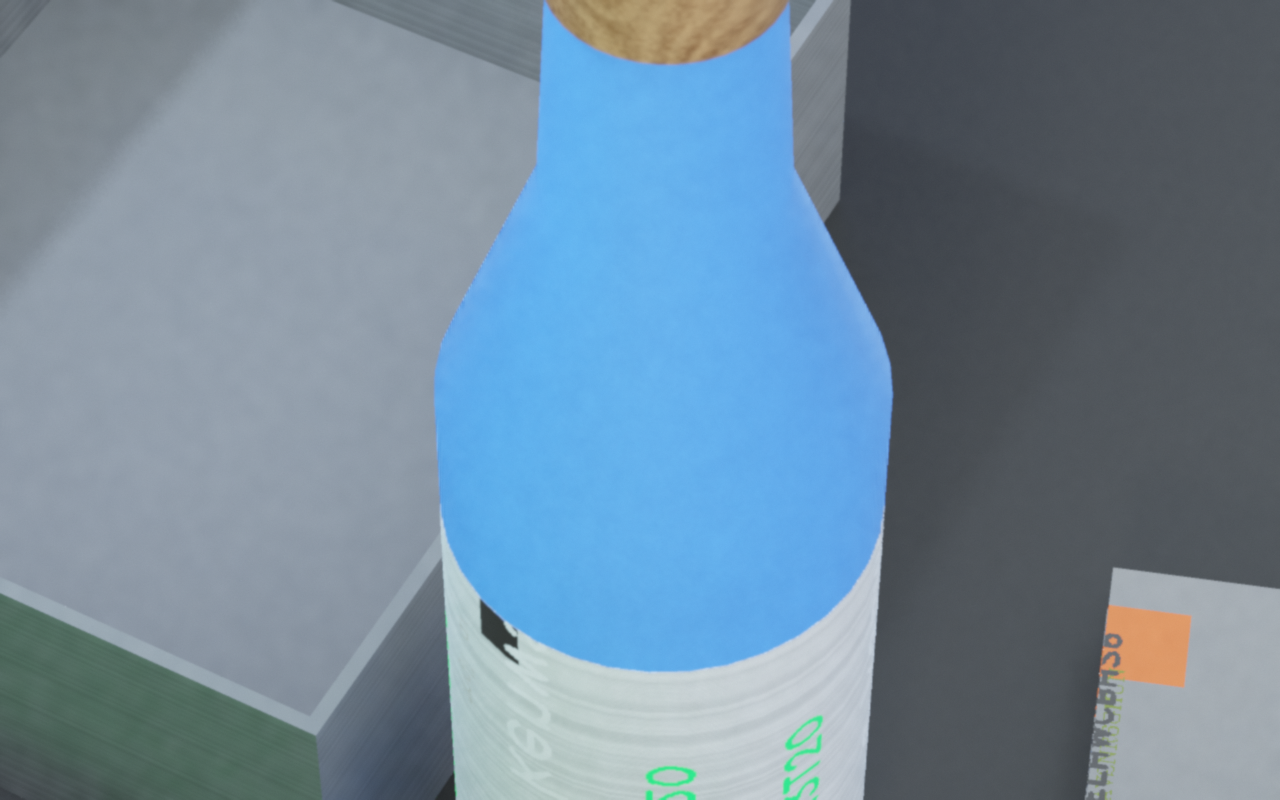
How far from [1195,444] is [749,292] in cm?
22.3

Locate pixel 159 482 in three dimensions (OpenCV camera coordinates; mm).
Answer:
(-81, 14, 724)

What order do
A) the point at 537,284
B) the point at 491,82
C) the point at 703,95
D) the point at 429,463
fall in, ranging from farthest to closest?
the point at 491,82, the point at 429,463, the point at 537,284, the point at 703,95

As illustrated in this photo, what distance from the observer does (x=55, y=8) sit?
793mm

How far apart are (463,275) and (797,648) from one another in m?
0.20

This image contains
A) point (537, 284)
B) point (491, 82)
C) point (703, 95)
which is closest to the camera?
point (703, 95)

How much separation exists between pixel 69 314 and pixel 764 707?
0.708ft

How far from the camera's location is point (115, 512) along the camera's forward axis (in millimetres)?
719

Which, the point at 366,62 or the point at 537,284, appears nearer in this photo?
the point at 537,284

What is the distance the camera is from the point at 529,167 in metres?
0.77

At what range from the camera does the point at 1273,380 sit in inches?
29.21

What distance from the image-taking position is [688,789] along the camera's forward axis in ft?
1.91

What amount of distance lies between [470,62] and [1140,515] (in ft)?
0.50

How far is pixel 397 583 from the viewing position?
71.0 centimetres

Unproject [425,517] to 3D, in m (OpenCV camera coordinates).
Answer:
(-0.036, 0.020, 0.719)

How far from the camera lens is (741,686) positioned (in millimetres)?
567

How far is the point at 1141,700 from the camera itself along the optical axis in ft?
2.25

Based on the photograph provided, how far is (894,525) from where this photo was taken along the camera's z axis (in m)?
0.72

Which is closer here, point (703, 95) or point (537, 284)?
point (703, 95)

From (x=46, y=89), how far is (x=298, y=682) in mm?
142

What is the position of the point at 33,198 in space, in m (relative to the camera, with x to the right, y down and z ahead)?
(-0.108, -0.036, 0.764)

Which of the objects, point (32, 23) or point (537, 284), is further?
point (32, 23)

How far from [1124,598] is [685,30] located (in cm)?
23.2
